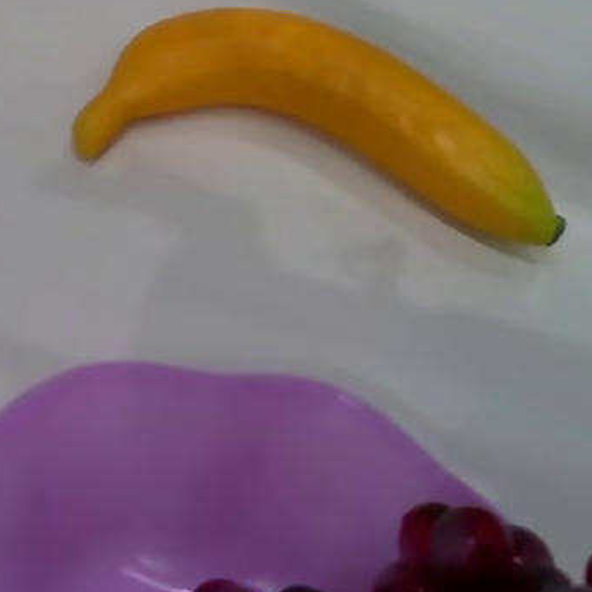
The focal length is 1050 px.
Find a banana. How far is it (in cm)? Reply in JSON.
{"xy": [291, 66], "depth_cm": 36.6}
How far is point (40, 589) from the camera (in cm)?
27.4
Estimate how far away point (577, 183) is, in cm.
39.8
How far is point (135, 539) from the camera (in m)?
0.284
